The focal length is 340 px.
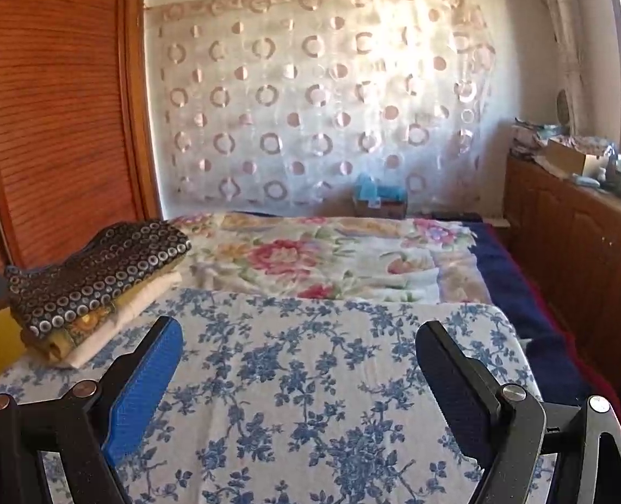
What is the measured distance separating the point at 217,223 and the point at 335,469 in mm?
1347

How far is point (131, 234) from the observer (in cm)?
56.7

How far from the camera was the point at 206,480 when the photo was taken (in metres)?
0.222

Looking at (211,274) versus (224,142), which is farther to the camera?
(224,142)

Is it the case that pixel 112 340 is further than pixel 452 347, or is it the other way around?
pixel 112 340

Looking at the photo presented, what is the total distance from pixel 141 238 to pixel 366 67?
5.811ft

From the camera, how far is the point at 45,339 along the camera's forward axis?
1.075ft

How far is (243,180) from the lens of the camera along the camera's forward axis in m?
2.201

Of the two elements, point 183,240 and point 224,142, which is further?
point 224,142

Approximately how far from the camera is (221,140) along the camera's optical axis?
2100 millimetres

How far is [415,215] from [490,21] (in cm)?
140.2

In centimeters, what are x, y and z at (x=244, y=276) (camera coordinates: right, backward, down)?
(-21.4, -108.2, 8.2)

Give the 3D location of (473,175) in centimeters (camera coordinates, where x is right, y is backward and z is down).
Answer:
(106.4, -195.3, -48.1)

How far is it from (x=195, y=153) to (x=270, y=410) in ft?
7.159

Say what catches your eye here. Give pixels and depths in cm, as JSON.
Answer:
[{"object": "flowered cloth", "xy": [308, 413], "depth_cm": 29.2}]

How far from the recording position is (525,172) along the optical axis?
1.656 metres

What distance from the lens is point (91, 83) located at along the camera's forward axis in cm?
93.8

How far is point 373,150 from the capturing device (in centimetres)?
200.9
